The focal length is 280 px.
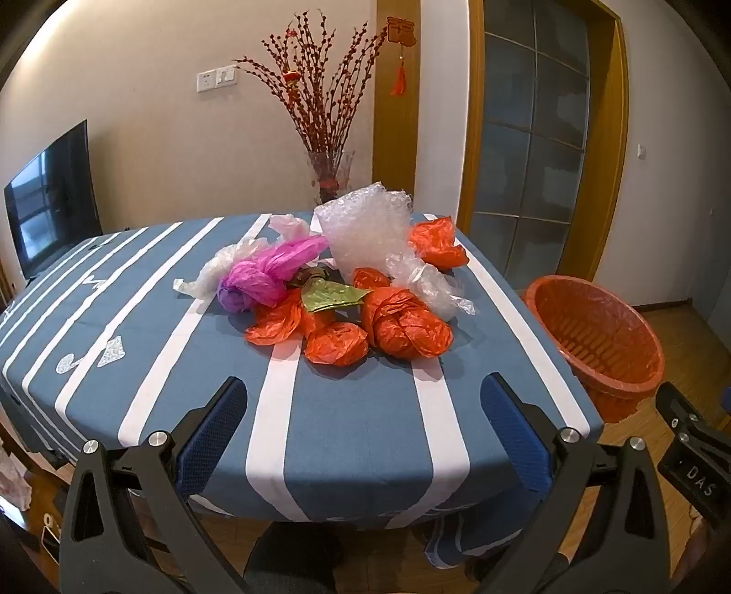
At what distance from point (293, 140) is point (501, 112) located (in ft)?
3.433

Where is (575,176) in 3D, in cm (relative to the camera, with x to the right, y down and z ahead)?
(130.9, -74.6, 126.6)

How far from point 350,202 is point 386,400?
20.4 cm

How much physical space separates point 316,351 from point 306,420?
0.208 feet

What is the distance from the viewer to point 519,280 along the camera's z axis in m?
1.665

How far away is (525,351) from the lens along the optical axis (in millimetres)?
267

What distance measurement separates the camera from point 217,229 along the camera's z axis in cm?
55.6

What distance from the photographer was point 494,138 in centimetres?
117.1

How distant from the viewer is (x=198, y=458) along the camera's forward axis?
6.2 centimetres

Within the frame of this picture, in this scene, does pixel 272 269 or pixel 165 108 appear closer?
pixel 272 269

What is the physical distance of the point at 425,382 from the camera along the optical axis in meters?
0.236

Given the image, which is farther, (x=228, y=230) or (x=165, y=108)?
(x=165, y=108)

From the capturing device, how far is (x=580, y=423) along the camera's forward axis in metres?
0.181

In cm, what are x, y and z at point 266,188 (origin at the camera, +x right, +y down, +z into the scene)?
(-38.1, -42.0, 98.6)

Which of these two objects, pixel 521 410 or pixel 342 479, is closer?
pixel 521 410

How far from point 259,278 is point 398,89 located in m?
0.429

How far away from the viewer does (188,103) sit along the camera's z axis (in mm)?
742
